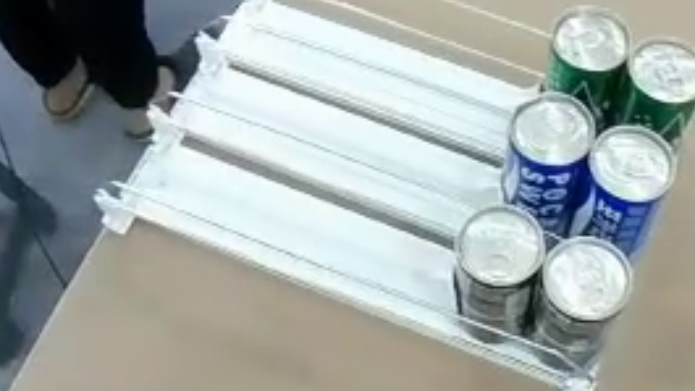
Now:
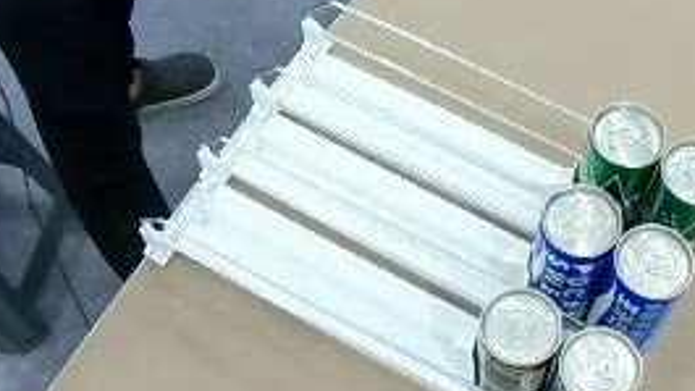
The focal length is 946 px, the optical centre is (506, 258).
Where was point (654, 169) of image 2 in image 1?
[622, 71]
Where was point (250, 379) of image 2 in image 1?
[224, 338]
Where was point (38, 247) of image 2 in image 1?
[6, 257]
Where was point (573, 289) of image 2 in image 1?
[550, 205]
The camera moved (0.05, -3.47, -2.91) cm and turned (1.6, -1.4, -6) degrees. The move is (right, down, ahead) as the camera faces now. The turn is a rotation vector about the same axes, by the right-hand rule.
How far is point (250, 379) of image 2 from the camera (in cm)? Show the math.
Same point in image 1: (224, 338)
Lens distortion: too large to triangulate
Depth by eye ≈ 67.9 cm
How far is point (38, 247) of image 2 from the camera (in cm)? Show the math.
Same point in image 1: (6, 257)
Lens distortion: too large to triangulate
Depth by eye ≈ 158.0 cm
